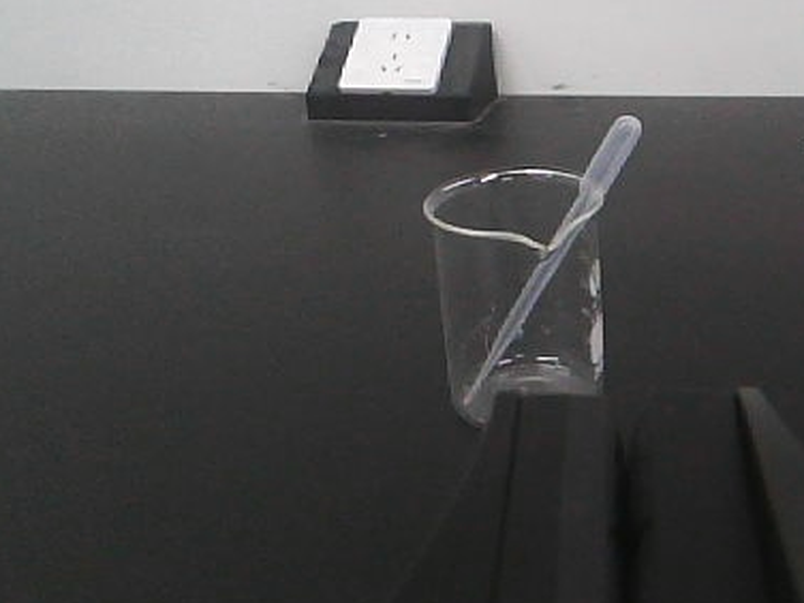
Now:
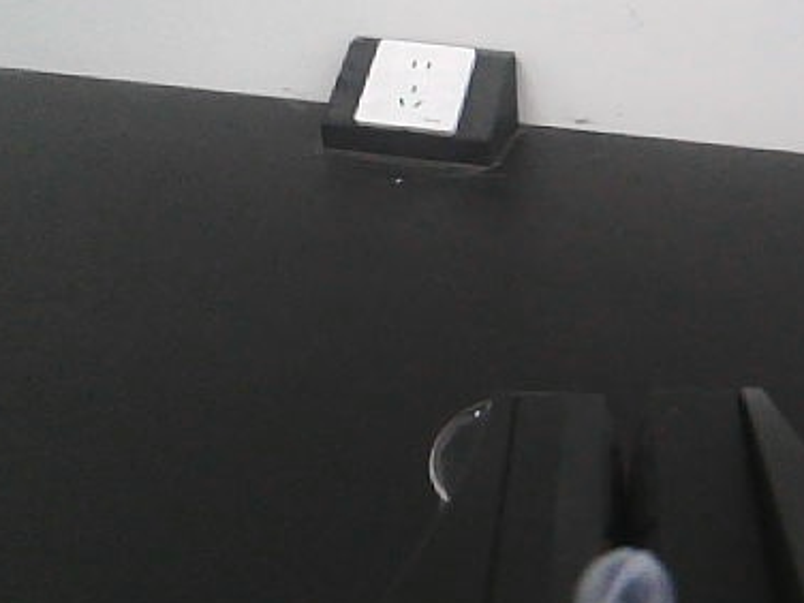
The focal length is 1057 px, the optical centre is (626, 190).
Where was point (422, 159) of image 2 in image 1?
[405, 121]
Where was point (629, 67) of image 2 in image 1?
[601, 27]
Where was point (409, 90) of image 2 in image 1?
[390, 58]
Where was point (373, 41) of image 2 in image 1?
[353, 23]
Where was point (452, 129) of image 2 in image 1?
[433, 87]
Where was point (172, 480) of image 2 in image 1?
[165, 330]
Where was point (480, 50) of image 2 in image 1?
[456, 22]
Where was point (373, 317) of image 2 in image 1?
[361, 219]
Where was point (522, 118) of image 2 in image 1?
[501, 88]
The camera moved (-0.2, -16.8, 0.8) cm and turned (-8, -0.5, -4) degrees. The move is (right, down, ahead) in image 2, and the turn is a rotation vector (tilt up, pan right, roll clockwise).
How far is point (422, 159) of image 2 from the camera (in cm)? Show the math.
In image 1: (405, 121)
Lens distortion: small
Without the rotation = (405, 121) rotated by (8, 0.5, 4) degrees = (421, -45)
Shift in y = -45 − 159 = -204 px
Pixels from centre = -45 − 190 = -235 px
Depth = (focal length × move down − pixels from centre × move ahead) ÷ shift = (1057 × (-16.8) − (-235) × 0.8) ÷ (-204) = (-17757.6 − (-188)) ÷ (-204) = -17569.6 ÷ (-204) = 86.1 cm
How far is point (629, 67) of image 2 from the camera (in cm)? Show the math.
In image 1: (601, 27)
Lens distortion: small
Without the rotation = (601, 27) rotated by (8, 0.5, 4) degrees = (627, -129)
Shift in y = -129 − 67 = -196 px
Pixels from centre = -129 − 190 = -319 px
Depth = (focal length × move down − pixels from centre × move ahead) ÷ shift = (1057 × (-16.8) − (-319) × 0.8) ÷ (-196) = (-17757.6 − (-255.2)) ÷ (-196) = -17502.4 ÷ (-196) = 89.3 cm
